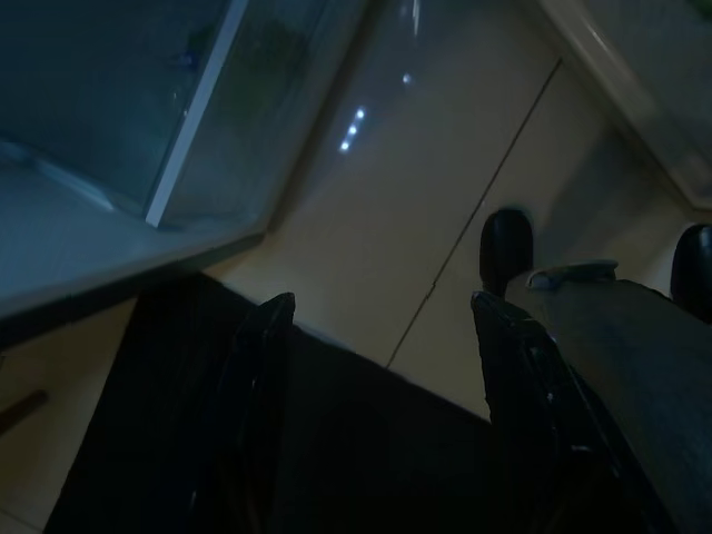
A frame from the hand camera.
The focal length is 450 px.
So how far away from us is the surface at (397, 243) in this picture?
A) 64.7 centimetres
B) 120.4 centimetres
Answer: A
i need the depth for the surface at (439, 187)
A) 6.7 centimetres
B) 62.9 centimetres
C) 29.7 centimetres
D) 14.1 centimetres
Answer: B
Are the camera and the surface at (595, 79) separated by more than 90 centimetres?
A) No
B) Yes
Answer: A
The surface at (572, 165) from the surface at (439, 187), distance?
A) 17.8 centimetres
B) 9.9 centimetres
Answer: A
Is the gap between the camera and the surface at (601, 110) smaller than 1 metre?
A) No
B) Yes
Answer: B
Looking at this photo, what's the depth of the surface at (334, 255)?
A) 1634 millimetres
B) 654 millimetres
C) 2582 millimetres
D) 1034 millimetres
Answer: B
